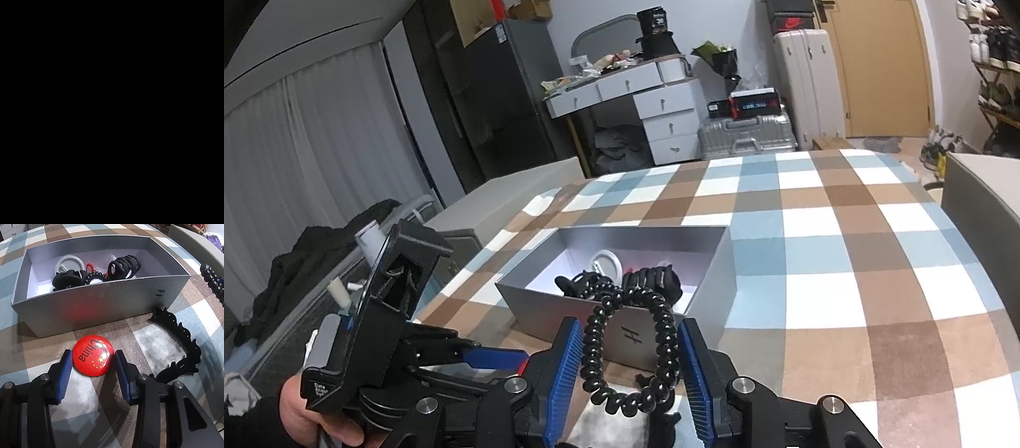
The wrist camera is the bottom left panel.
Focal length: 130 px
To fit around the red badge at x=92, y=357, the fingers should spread 40 mm.
